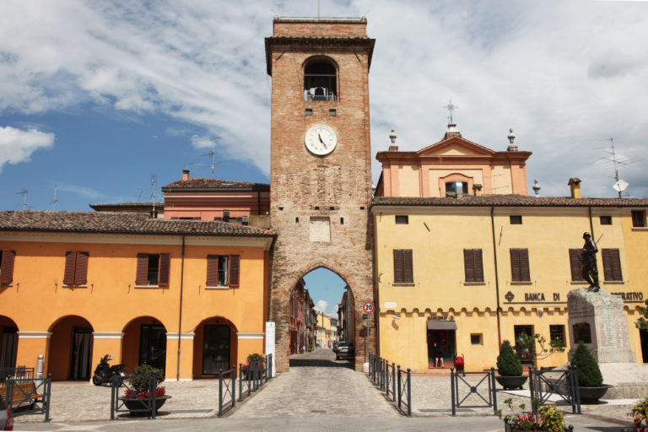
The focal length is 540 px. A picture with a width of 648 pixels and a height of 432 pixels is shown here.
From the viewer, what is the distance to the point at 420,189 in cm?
3469

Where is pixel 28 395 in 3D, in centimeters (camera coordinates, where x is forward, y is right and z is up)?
(1423, -785, -476)

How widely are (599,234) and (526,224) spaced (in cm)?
377

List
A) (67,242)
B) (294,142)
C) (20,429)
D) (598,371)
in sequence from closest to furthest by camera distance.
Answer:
(20,429)
(598,371)
(67,242)
(294,142)

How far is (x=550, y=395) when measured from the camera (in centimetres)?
1555

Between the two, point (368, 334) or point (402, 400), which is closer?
point (402, 400)

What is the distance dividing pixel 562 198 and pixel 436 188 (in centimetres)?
797

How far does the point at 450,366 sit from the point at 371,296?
5.08 meters

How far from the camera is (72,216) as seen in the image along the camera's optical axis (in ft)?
87.0

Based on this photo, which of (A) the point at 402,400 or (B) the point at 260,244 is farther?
(B) the point at 260,244

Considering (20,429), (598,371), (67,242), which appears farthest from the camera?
(67,242)

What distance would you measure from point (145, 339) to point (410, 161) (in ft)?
64.6

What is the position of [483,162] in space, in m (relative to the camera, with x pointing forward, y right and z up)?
(35.28, 10.53, 3.53)

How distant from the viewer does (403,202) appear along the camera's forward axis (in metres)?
27.6

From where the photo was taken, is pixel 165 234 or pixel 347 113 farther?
pixel 347 113

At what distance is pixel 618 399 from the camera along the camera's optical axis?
15242mm

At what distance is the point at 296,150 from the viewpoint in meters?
29.4

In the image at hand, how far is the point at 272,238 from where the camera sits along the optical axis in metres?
26.7

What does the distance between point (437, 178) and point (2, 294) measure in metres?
25.0

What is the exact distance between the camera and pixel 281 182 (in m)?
29.0

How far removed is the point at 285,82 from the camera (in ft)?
99.3

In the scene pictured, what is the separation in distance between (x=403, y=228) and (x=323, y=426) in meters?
16.2

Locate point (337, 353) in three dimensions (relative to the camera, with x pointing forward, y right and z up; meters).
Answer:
(38.69, 1.01, -9.90)
